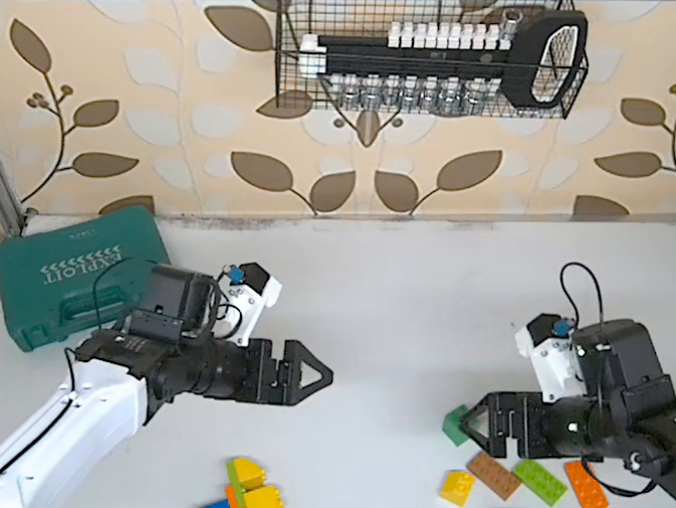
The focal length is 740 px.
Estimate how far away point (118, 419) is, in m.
0.58
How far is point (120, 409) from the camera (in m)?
0.58
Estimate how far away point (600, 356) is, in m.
0.66
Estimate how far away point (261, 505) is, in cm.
89.7
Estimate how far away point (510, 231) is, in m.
1.22
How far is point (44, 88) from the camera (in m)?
1.07
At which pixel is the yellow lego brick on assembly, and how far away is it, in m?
(265, 504), 0.896 m
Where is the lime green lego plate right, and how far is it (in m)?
(536, 478), 0.934 m
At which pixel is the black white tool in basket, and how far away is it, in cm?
(541, 57), 84.8 cm
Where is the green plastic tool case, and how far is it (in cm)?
(59, 285), 108.9 cm
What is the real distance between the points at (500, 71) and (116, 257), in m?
0.61
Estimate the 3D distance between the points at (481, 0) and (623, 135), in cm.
34.7
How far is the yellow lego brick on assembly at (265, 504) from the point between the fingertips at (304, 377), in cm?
17.7
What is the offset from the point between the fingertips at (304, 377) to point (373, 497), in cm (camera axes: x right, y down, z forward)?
8.4, 15.9, 8.4
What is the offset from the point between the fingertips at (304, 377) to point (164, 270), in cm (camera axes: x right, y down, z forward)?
-12.6, -11.7, -15.8
